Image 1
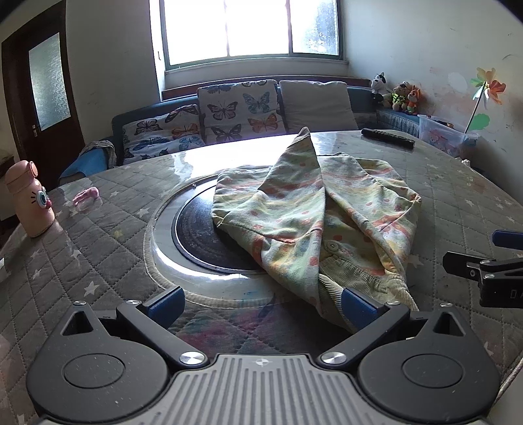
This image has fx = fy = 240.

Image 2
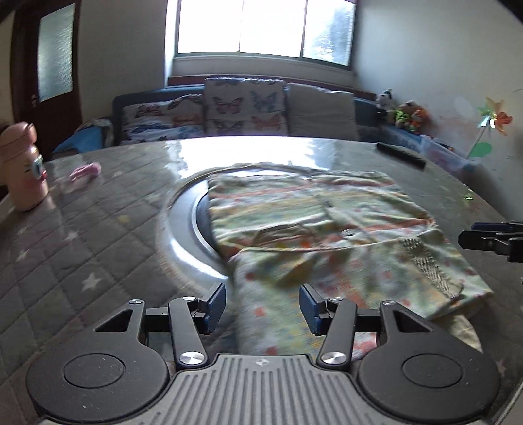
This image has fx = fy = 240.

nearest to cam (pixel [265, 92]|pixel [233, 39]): pixel [265, 92]
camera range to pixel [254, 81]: 1.539 metres
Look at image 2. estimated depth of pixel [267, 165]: 0.437 metres
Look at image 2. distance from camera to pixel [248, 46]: 2.084 metres
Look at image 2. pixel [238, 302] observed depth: 0.182 metres
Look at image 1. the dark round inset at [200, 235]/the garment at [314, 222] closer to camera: the garment
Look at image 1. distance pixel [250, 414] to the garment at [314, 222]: 0.219 metres
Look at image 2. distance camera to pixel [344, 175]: 0.419 metres
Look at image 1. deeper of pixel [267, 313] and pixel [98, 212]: pixel [98, 212]
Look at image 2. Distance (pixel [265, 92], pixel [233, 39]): 1.159 metres
